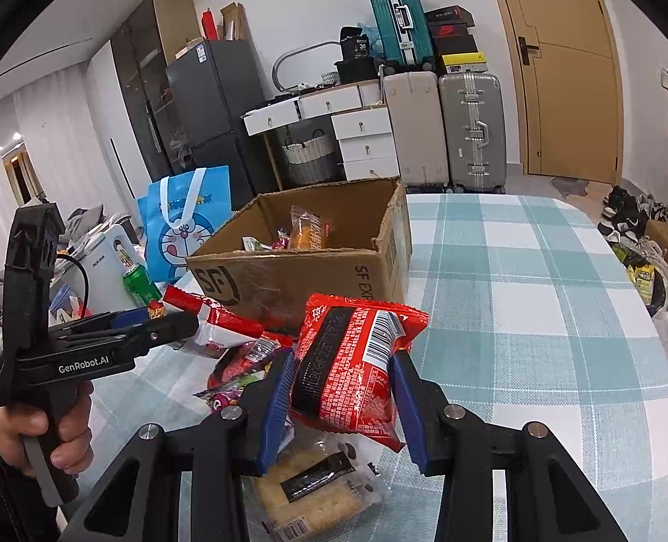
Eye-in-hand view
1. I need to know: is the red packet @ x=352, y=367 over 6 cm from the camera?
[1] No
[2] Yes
[2]
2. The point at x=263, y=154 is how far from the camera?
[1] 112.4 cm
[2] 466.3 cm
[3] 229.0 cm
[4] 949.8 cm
[3]
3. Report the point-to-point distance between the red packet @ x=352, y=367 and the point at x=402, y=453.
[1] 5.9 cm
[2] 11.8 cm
[2]
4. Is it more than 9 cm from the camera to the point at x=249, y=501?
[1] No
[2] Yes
[2]
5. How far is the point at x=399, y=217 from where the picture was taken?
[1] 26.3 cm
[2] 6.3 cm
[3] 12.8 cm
[1]
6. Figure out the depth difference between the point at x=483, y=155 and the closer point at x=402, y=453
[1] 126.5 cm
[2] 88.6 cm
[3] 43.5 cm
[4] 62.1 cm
[1]
